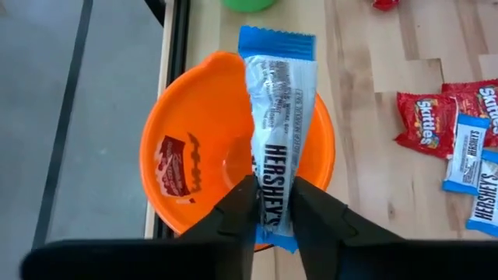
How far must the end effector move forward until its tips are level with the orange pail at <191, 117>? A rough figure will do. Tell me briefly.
17 centimeters from the fingertips.
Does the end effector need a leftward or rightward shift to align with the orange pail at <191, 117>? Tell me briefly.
Looks like left.
